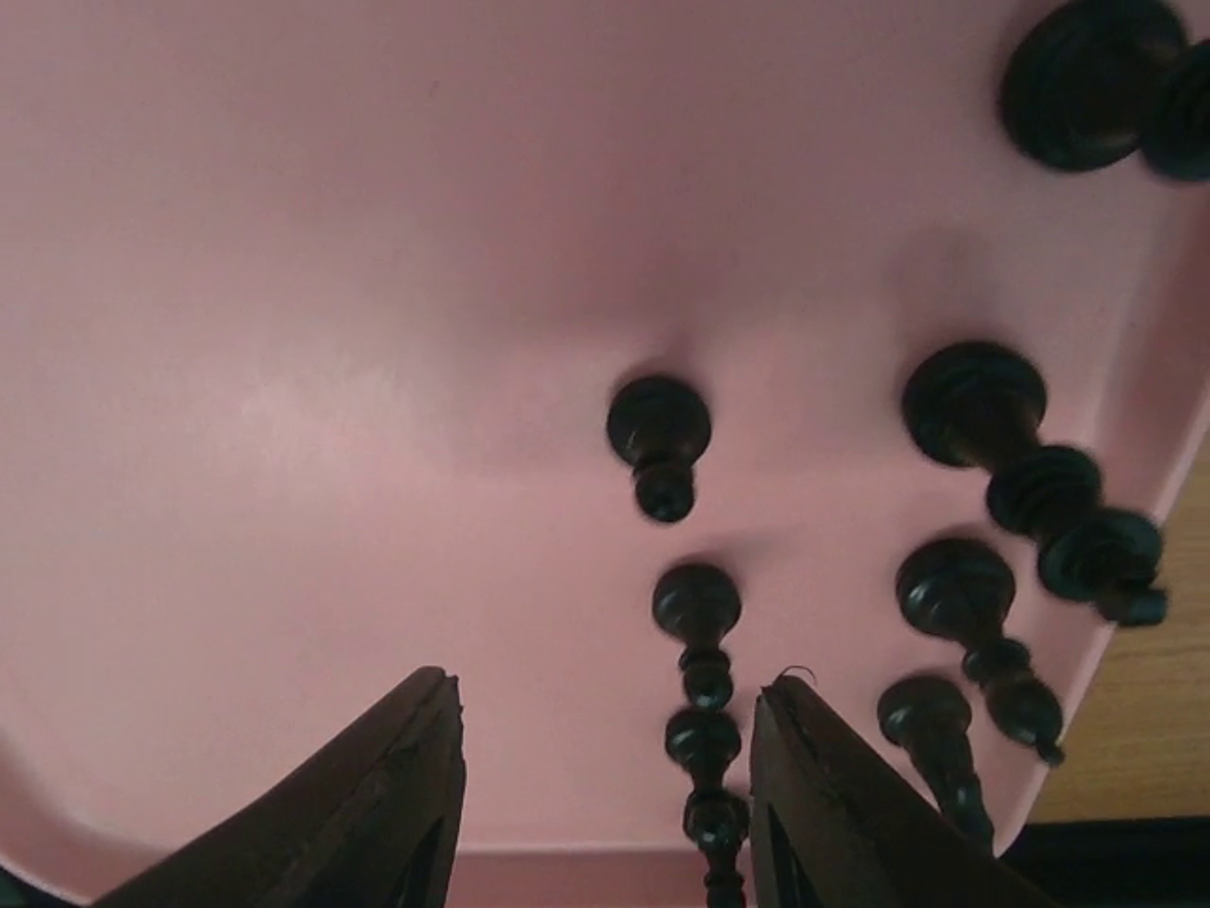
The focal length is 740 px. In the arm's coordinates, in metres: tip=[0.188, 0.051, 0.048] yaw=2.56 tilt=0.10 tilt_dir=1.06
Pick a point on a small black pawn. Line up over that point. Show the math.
Small black pawn: pixel (656, 426)
Where the gripper would land: (614, 537)
Gap right in the picture ~ 0.006 m
Gap up in the picture ~ 0.027 m
Picture right, in the arm's axes = (cos(yaw), sin(yaw)) = (cos(2.56), sin(2.56)) = (-0.836, 0.549)
Picture up, in the arm's axes = (-sin(yaw), cos(yaw)) = (-0.549, -0.836)
Move = gap right * picture right + gap up * picture up = 0.006 * (-0.836, 0.549) + 0.027 * (-0.549, -0.836) = (-0.020, -0.019) m
Goal = tip + move = (0.188, 0.051) + (-0.020, -0.019) = (0.168, 0.032) m
Length of the move = sqrt((-0.020)**2 + (-0.019)**2) = 0.028 m
Lined up before moving (within 0.02 m)? 0.028 >= 0.02, so no
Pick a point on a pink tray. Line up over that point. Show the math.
Pink tray: pixel (346, 260)
Where the gripper would land: (614, 537)
Gap right in the picture ~ -0.036 m
Gap up in the picture ~ 0.048 m
Picture right, in the arm's axes = (cos(yaw), sin(yaw)) = (cos(2.56), sin(2.56)) = (-0.836, 0.549)
Picture up, in the arm's axes = (-sin(yaw), cos(yaw)) = (-0.549, -0.836)
Move = gap right * picture right + gap up * picture up = -0.036 * (-0.836, 0.549) + 0.048 * (-0.549, -0.836) = (0.004, -0.060) m
Goal = tip + move = (0.188, 0.051) + (0.004, -0.060) = (0.192, -0.009) m
Length of the move = sqrt(0.004**2 + (-0.060)**2) = 0.060 m
Lined up before moving (within 0.02 m)? 0.060 >= 0.02, so no
